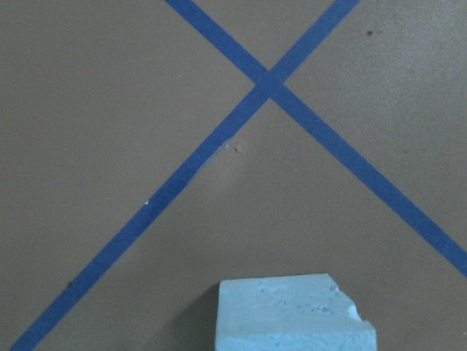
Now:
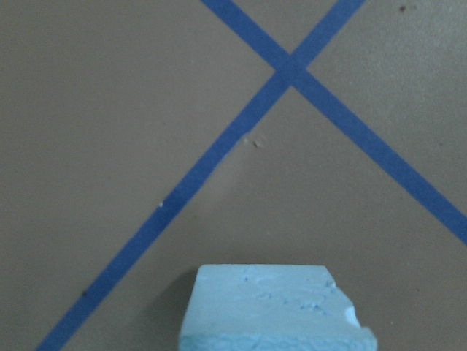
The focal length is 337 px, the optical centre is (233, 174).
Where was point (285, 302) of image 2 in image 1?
moved
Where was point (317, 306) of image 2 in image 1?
moved
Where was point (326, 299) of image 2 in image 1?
moved
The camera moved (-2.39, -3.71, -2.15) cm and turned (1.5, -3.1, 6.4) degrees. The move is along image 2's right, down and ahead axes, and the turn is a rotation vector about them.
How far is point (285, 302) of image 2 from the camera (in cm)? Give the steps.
Same point in image 1: it moved, so can't triangulate
Depth ≈ 11.8 cm
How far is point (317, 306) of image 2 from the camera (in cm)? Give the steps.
Same point in image 1: it moved, so can't triangulate
Depth ≈ 11.7 cm
